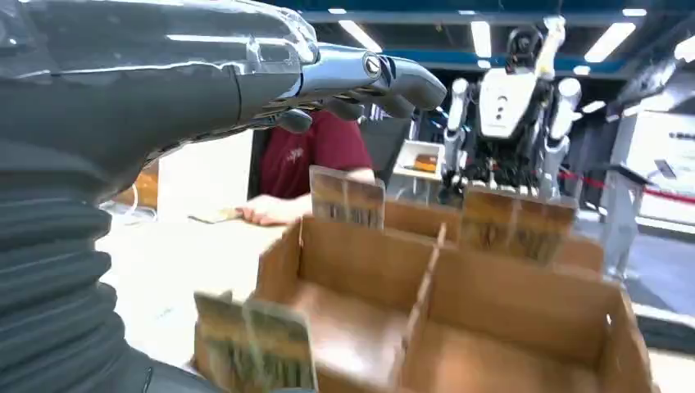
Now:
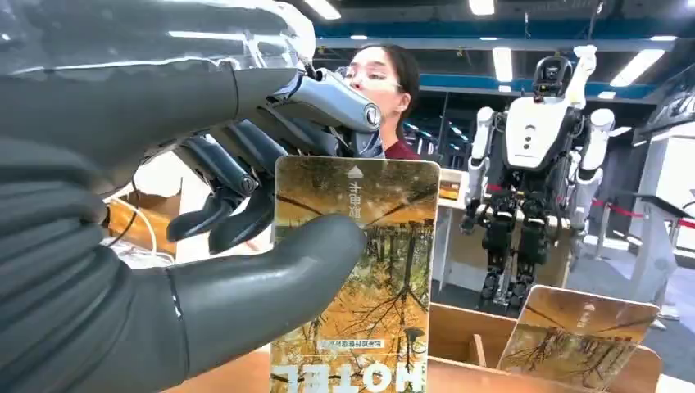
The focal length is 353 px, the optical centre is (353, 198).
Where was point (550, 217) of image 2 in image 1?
[521, 185]
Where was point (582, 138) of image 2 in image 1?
[551, 108]
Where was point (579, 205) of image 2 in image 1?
[546, 171]
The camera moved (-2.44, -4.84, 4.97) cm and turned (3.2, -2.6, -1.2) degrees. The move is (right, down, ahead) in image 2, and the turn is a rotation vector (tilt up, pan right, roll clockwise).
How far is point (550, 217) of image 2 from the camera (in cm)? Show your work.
In image 1: (521, 185)
Lens distortion: small
Corrected for the turn = (521, 185) rotated by (-3.2, 2.6, 1.2) degrees = (541, 208)
Shift in x = 541 - 550 = -9 px, too small to triangulate
Depth ~ 190.1 cm
